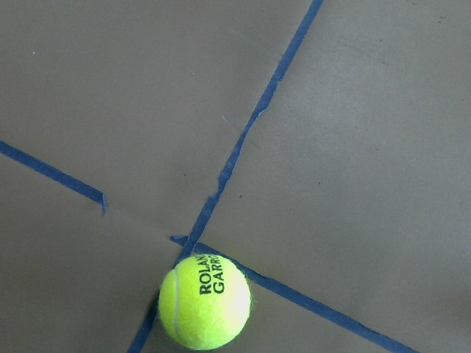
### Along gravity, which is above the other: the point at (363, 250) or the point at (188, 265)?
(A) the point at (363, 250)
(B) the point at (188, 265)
B

